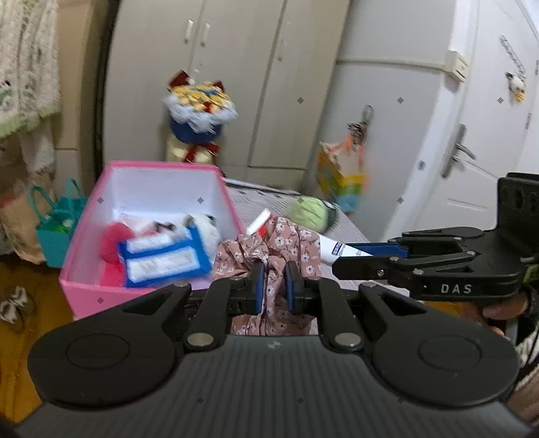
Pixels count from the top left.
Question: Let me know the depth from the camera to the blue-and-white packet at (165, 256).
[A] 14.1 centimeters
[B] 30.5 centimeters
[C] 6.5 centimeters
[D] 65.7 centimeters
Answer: [B] 30.5 centimeters

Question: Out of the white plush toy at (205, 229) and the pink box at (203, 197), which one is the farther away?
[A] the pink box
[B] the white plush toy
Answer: [A] the pink box

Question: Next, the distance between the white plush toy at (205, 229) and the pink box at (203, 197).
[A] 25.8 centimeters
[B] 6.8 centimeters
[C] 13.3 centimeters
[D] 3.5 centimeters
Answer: [C] 13.3 centimeters

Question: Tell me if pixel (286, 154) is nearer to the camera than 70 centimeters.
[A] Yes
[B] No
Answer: [B] No

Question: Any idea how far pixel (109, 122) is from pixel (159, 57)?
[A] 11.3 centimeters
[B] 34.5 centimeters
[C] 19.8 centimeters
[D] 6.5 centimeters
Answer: [B] 34.5 centimeters

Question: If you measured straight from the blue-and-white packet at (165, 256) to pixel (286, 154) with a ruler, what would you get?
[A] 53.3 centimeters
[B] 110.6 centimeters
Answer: [B] 110.6 centimeters

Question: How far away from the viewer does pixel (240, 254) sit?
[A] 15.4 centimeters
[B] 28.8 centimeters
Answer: [A] 15.4 centimeters

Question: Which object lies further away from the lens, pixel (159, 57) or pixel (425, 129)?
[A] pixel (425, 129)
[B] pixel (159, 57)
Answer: [B] pixel (159, 57)

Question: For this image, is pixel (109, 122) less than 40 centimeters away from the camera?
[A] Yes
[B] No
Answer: [B] No

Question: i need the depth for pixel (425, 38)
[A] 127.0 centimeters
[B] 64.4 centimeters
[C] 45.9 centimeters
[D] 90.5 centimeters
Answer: [B] 64.4 centimeters

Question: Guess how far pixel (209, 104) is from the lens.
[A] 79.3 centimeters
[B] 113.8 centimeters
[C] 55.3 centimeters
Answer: [A] 79.3 centimeters

